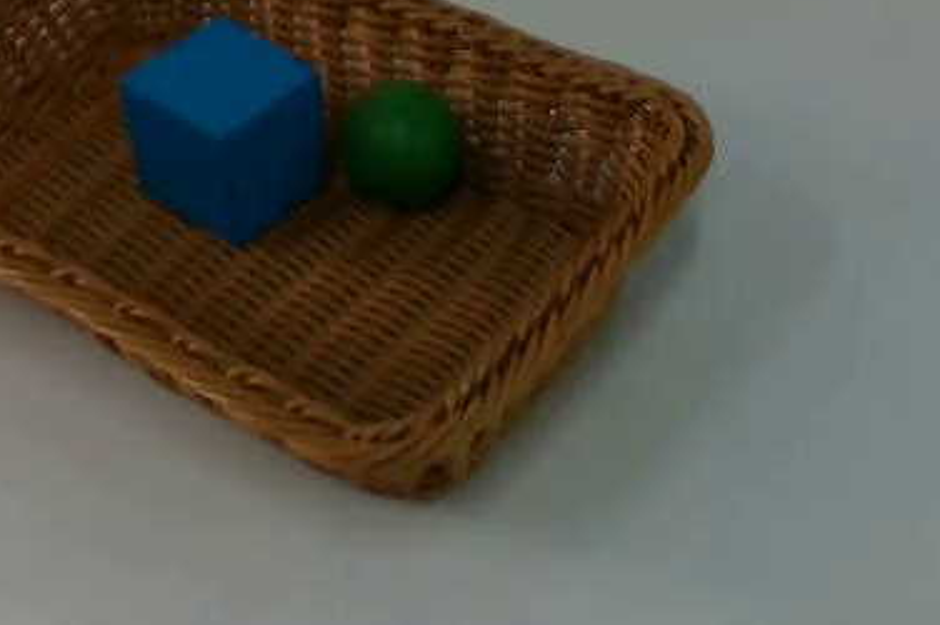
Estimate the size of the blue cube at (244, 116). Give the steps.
True size ≈ 8.0 cm
Edge pixels: (143, 190), (311, 68)
Size in pixels = √((311 - 143)² + (190 - 68)²) = 208 px
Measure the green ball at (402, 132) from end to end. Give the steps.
True size ≈ 4.4 cm
Edge pixels: (402, 81), (402, 206)
Size in pixels = 206 - 81 = 125 px
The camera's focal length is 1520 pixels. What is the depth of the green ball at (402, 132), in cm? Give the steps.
Distance = focal length · true size / size in pixels = 1520 · 4.4 / 125 = 53.5 cm
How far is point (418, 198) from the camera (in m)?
0.561
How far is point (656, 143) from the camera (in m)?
0.523
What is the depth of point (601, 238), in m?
0.484
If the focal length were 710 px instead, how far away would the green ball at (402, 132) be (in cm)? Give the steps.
Distance = focal length · true size / size in pixels = 710 · 4.4 / 125 = 25.0 cm
